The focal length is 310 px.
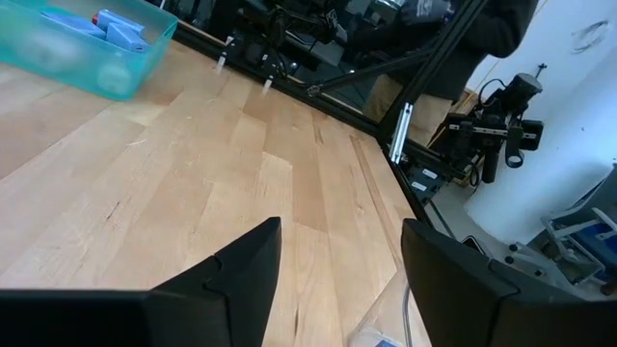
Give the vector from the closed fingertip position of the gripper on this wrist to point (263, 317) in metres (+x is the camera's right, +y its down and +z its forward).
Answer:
(-0.023, 0.019, -0.025)

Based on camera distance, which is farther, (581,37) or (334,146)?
(581,37)

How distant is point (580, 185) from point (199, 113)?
3287 mm

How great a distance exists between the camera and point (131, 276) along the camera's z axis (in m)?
0.216

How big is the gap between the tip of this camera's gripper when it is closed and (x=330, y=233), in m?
0.265

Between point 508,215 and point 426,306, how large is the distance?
337.6cm

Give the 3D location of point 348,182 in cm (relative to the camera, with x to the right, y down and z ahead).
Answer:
(6.0, 0.9, 50.6)

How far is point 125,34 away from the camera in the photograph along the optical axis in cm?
43.8

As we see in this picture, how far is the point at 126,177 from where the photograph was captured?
286mm

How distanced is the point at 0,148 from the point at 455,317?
0.334 metres

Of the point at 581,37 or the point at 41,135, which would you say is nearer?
the point at 41,135

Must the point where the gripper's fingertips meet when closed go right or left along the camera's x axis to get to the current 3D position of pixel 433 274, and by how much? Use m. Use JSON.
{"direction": "right", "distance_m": 0.022}

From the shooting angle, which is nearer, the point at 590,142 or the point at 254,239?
the point at 254,239

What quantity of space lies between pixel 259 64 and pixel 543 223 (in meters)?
3.153

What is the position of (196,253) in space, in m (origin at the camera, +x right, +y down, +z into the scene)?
(-0.095, 0.063, 0.258)

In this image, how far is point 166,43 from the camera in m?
0.490

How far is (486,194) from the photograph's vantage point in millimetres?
2925

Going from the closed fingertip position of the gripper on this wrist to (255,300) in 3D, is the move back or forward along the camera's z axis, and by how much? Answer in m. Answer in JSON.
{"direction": "back", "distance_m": 0.033}

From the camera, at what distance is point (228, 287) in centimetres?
6.0

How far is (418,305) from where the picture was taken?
3.59 inches

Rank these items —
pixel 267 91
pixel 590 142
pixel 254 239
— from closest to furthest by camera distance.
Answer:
1. pixel 254 239
2. pixel 267 91
3. pixel 590 142

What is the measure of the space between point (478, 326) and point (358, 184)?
458 mm

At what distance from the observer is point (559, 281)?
260.8 centimetres

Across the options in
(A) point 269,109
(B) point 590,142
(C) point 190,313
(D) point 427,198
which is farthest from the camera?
(B) point 590,142

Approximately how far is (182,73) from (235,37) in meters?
0.205

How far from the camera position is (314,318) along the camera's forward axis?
0.860 ft

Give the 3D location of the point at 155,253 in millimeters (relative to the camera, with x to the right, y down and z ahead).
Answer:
(-120, 59, 239)
